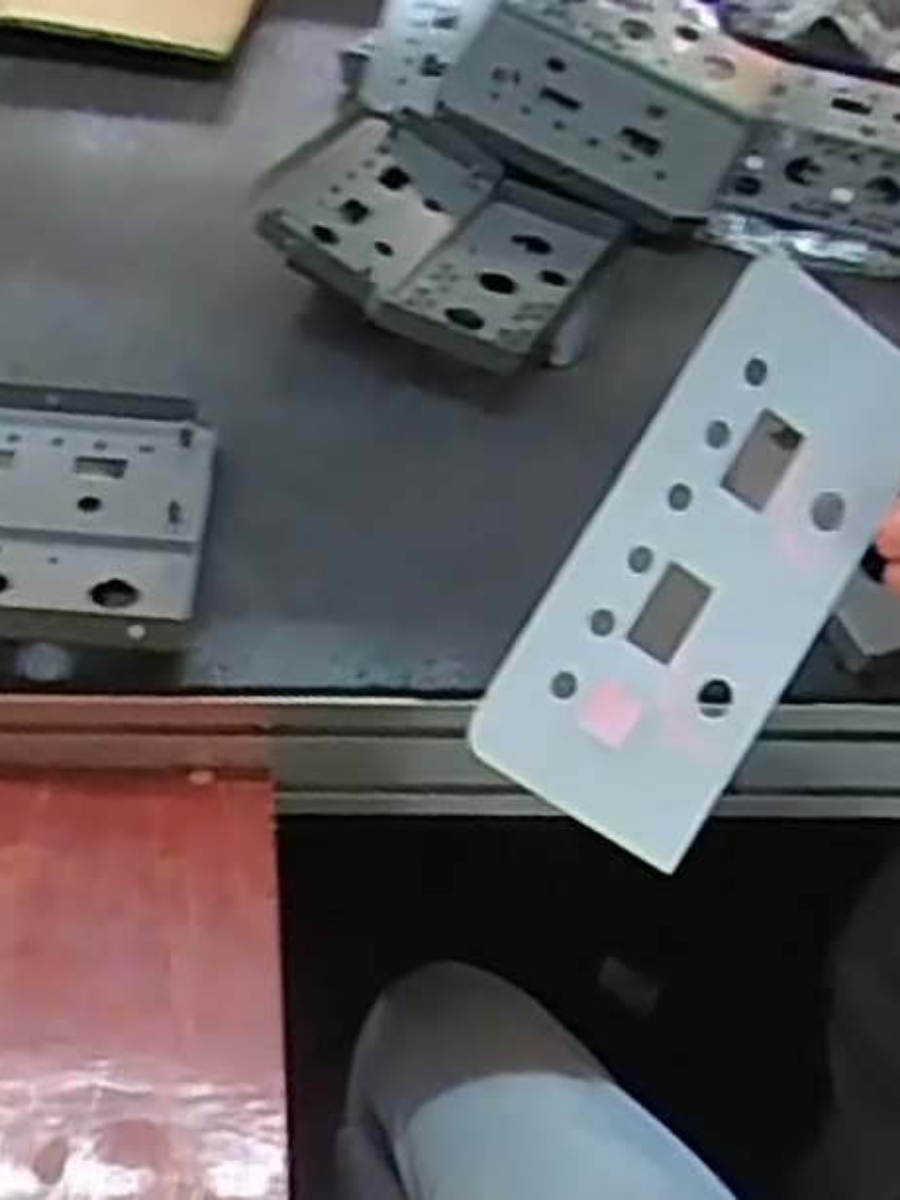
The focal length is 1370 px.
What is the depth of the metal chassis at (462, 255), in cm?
67.8
